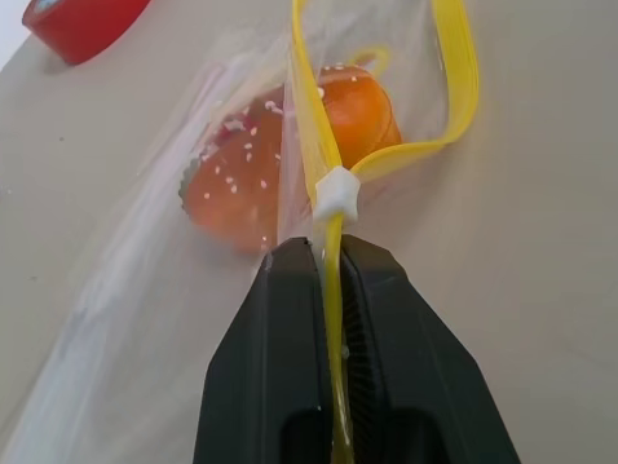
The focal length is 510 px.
viewer distance to the spot at <114, 295> (cm)	20.8
depth reading for the spot at <17, 199> (cm)	32.1
depth reading for the spot at <472, 197> (cm)	14.5
the spot at <404, 225> distance to camera (cm)	15.3
